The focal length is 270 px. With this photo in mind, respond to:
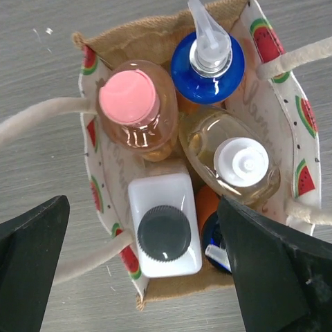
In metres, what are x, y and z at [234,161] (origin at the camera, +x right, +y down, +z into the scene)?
(0.040, -0.002, 0.162)

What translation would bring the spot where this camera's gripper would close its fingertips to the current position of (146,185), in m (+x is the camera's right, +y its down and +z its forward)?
(-0.001, -0.006, 0.040)

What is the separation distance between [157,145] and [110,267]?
0.804 feet

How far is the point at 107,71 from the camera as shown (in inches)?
8.69

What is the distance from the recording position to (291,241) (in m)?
0.09

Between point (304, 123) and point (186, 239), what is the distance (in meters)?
0.12

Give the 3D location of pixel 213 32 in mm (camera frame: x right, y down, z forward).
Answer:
(27, -78, 160)

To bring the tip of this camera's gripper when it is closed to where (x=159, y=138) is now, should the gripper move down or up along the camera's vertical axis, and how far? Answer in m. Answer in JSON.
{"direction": "up", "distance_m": 0.038}

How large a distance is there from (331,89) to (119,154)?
0.858 feet

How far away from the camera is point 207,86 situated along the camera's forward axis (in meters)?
0.20

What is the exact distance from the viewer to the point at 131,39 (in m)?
0.20

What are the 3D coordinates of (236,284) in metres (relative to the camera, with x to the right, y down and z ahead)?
(0.031, 0.052, 0.122)

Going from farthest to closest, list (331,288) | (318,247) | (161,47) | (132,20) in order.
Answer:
(132,20), (161,47), (318,247), (331,288)

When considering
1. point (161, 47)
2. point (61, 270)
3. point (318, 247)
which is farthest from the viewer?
point (161, 47)

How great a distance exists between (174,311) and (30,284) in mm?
318

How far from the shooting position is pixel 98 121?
0.728 ft

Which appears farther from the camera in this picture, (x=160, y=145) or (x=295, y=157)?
(x=295, y=157)

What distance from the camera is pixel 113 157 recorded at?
25.2cm

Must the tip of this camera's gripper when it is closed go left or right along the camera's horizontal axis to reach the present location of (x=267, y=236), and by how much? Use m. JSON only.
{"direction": "right", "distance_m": 0.046}

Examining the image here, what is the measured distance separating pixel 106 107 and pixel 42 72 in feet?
0.83

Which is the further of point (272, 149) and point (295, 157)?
point (272, 149)

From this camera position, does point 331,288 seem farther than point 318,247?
No

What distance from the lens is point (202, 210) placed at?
248 mm

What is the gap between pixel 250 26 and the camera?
0.653 ft

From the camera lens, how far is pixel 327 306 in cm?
6.4

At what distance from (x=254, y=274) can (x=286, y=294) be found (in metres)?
0.02

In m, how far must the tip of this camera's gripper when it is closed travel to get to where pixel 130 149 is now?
0.05
